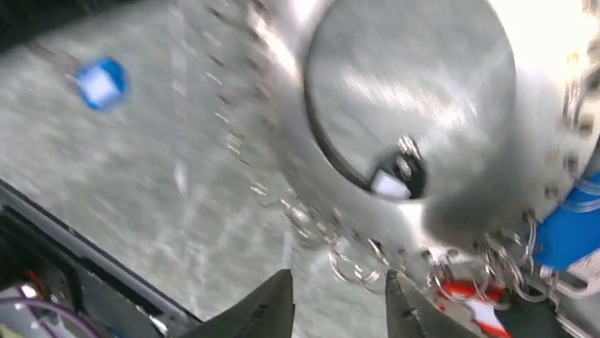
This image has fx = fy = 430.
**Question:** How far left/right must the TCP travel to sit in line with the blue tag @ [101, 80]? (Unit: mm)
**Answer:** left by 143 millimeters

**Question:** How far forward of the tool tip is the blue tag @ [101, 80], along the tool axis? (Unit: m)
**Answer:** around 0.140 meters

